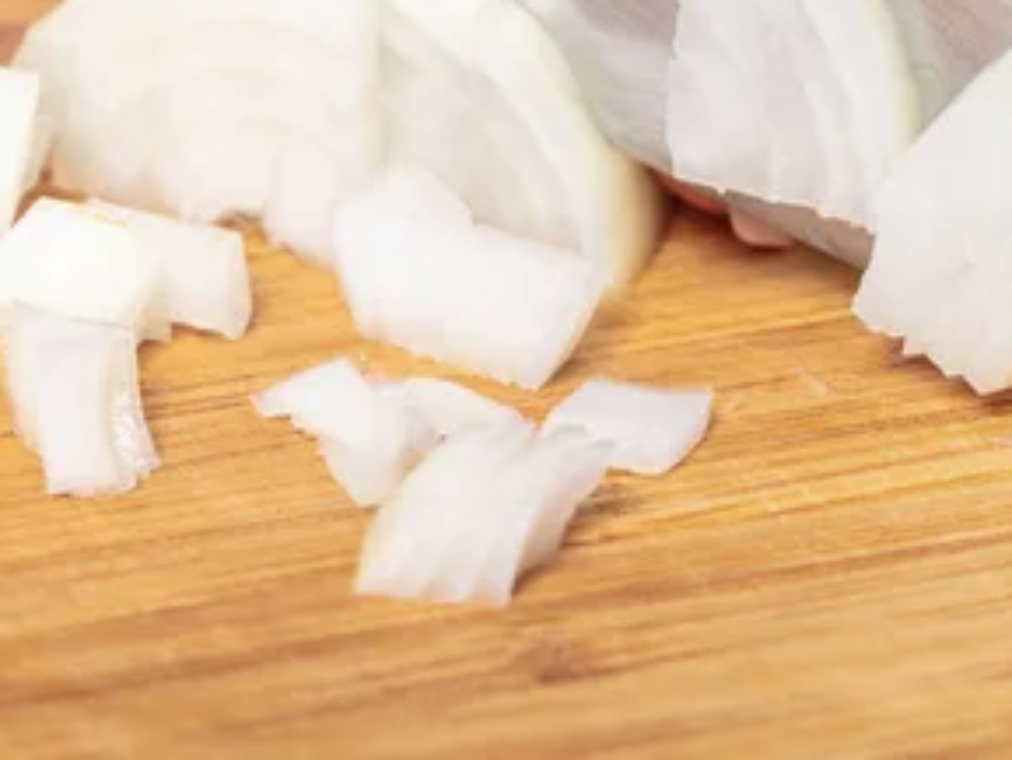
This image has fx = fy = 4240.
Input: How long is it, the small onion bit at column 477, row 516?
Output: Approximately 0.8 inches.
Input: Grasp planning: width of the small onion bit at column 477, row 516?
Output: Maybe 0.4 inches.
